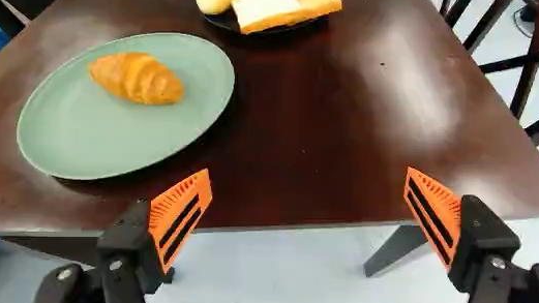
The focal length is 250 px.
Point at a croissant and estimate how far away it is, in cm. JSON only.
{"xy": [138, 79], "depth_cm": 30.4}
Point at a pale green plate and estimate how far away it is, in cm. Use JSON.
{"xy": [78, 133], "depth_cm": 29.0}
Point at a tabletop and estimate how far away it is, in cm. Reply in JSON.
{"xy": [348, 91], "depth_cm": 35.3}
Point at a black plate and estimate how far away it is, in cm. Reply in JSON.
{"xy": [213, 21], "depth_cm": 44.4}
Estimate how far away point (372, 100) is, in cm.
34.2
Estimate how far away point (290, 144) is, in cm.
29.5
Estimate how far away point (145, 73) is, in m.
0.308
